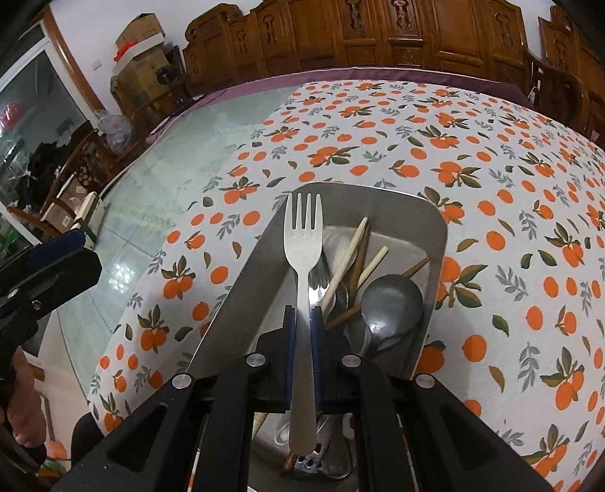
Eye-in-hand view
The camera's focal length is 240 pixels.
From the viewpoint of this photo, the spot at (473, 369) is twelve centimetres away.
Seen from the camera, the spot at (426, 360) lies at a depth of fourteen centimetres.
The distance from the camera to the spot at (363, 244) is nineteen centimetres.
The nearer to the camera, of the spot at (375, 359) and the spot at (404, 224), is the spot at (375, 359).
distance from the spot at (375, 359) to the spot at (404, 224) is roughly ten centimetres
